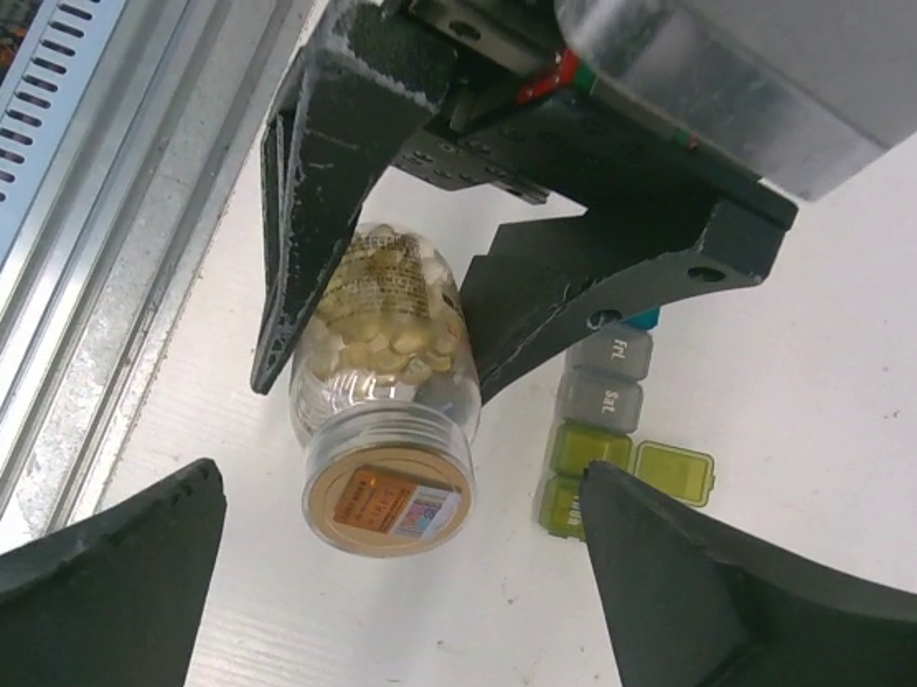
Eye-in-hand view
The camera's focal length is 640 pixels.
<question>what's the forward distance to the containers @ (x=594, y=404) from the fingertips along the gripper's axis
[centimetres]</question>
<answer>Approximately 12.9cm</answer>
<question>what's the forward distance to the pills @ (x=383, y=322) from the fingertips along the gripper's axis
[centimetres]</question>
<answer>Approximately 3.5cm</answer>
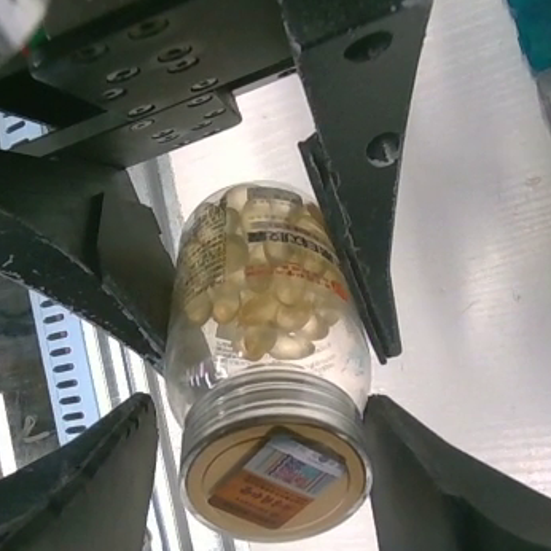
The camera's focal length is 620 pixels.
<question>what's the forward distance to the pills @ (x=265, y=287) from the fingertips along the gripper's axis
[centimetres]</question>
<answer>Approximately 1.7cm</answer>
